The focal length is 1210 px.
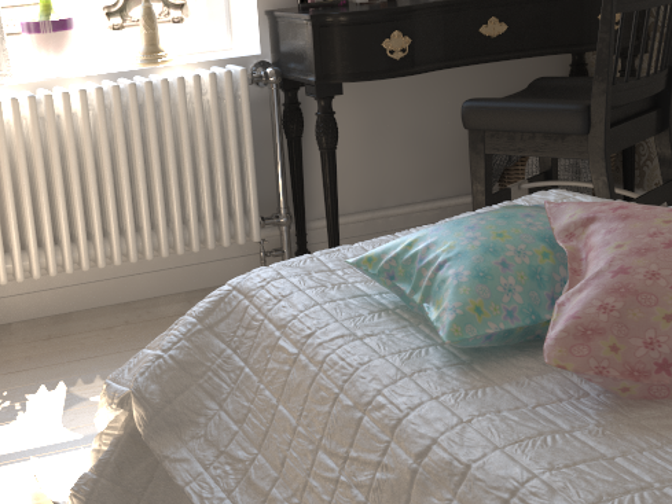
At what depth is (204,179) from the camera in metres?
3.49

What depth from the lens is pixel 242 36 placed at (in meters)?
3.78

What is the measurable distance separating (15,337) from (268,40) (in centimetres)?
116

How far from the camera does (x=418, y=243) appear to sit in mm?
1760

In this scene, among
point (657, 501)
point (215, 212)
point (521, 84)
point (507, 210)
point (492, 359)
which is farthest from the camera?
point (521, 84)

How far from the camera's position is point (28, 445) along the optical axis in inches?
104

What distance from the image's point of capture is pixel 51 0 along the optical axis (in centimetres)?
361

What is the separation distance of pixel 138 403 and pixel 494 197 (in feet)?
5.12

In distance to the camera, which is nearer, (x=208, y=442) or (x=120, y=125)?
(x=208, y=442)

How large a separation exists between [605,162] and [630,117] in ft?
0.78

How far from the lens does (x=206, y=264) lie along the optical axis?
12.2ft

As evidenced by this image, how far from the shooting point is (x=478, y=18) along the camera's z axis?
3.50m

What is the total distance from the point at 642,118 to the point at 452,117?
0.88m

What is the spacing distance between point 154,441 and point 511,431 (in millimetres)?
762

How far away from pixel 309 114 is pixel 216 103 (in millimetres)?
400

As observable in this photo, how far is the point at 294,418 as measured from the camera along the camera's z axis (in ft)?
5.65

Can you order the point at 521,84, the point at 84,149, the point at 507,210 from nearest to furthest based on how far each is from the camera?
the point at 507,210
the point at 84,149
the point at 521,84

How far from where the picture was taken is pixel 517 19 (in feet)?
11.6

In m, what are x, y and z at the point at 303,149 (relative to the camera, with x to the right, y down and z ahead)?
(-0.10, -0.32, 3.78)

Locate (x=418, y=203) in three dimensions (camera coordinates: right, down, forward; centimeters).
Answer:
(26, -16, 397)

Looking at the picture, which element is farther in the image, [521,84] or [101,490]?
[521,84]

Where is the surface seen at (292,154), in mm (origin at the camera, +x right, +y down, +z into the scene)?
(-135, -298, 3701)

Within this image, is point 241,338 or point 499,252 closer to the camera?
point 499,252
